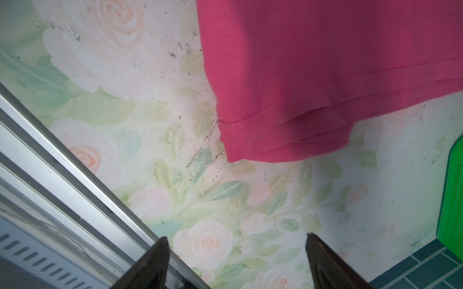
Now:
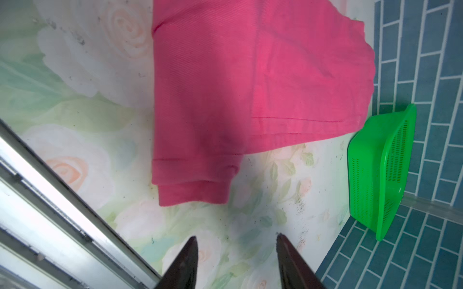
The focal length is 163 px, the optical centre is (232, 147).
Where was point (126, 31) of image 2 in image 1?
[117, 17]
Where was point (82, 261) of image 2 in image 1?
[107, 226]
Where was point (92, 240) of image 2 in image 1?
[112, 212]
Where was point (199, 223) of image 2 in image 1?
[207, 214]
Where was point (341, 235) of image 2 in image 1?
[413, 257]
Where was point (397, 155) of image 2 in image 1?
out of view
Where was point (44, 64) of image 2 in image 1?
[52, 65]
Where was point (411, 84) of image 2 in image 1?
out of view
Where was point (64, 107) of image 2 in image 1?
[74, 103]
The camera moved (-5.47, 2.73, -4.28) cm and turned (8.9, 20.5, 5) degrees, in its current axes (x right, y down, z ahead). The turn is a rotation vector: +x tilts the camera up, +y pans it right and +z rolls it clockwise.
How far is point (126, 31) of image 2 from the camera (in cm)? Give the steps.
In image 1: (117, 17)
Lens distortion: small, but non-square pixels can throw off triangulation
Estimated depth ≈ 15.2 cm
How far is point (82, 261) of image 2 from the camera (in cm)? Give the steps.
In image 1: (107, 226)
Lens distortion: small, but non-square pixels can throw off triangulation
Estimated depth ≈ 16.3 cm
